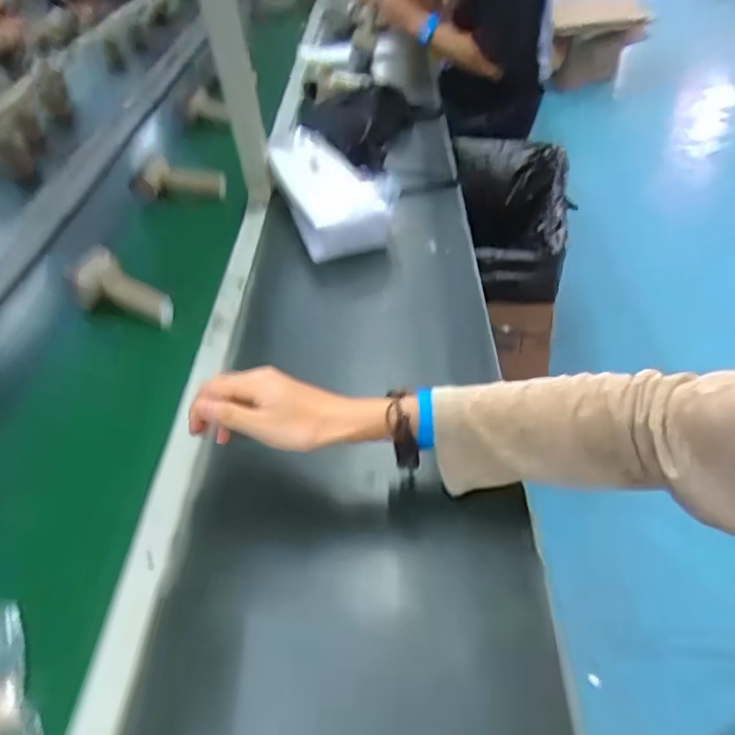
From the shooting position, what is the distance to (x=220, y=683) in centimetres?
47.2

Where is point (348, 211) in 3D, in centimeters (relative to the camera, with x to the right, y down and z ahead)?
(-2.7, -22.4, 81.6)

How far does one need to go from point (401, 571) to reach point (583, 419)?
0.660 ft

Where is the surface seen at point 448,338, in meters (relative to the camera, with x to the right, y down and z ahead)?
(0.107, -0.038, 0.747)

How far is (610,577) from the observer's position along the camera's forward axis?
46.1 centimetres

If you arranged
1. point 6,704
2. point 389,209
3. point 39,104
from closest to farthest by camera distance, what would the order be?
point 6,704, point 389,209, point 39,104

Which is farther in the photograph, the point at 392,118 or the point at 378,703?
the point at 392,118

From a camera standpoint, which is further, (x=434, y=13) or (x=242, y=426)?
(x=434, y=13)

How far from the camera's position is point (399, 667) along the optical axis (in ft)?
1.560

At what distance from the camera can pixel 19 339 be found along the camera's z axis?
957 mm

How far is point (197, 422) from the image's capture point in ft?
1.471

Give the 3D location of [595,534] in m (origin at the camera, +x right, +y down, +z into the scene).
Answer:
(0.186, 0.137, 0.465)

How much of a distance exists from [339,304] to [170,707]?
1.540 ft

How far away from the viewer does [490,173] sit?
1.340 m

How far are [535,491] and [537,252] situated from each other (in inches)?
24.75

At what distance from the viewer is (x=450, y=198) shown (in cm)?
87.1

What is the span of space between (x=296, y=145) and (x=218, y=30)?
16.9cm

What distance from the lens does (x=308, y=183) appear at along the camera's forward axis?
31.90 inches

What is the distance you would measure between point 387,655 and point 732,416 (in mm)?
324

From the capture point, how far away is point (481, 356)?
2.496ft

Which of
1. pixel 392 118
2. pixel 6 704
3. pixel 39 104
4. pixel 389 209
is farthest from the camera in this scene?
pixel 39 104

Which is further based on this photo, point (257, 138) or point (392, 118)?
point (392, 118)

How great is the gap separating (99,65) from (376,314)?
1268 mm
